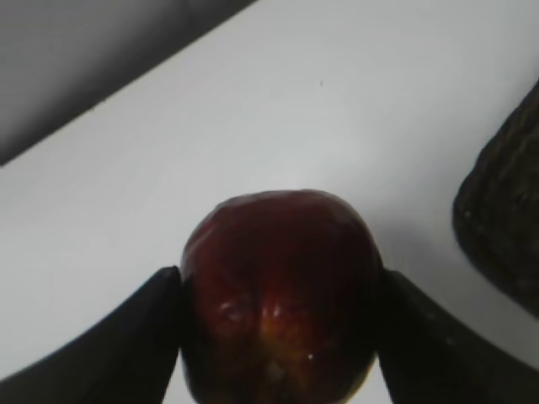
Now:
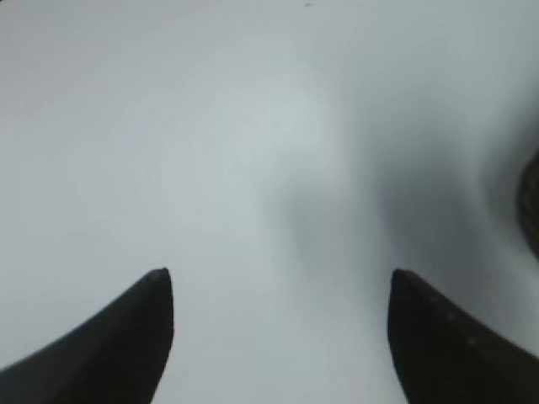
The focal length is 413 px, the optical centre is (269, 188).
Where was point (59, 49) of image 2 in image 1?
[170, 117]
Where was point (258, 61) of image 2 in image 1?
[334, 120]
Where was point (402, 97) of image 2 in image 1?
[464, 146]
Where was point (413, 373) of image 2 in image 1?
on the gripper
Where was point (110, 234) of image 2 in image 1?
hidden
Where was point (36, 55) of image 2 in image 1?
[152, 122]
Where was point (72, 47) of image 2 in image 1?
[181, 115]
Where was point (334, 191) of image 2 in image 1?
[406, 229]
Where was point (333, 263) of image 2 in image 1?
hidden
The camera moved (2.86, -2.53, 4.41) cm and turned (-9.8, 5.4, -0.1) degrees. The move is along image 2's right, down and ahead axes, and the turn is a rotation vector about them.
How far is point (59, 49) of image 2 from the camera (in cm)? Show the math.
Same point in image 1: (170, 117)
Lens distortion: small
Without the rotation = (170, 117) rotated by (9.8, -5.4, 0.1) degrees = (122, 38)
Parallax in x = 122 - 59 = 63 px
Pixels from centre = 122 - 269 = -147 px
Depth = (focal length × move right - pixels from centre × move ahead) / parallax = (413 × 2.86 - (-147) × 4.41) / 63 = (1181.18 - (-648.27)) / 63 = 1829.45 / 63 = 29.0 cm
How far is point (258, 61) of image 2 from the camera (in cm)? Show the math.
Same point in image 1: (334, 120)
Lens distortion: small
Without the rotation = (334, 120) rotated by (9.8, -5.4, 0.1) degrees = (297, 46)
Parallax in x = 297 - 258 = 39 px
Pixels from centre = 297 - 269 = 28 px
Depth = (focal length × move right - pixels from centre × move ahead) / parallax = (413 × 2.86 - 28 × 4.41) / 39 = (1181.18 - 123.48) / 39 = 1057.7 / 39 = 27.1 cm
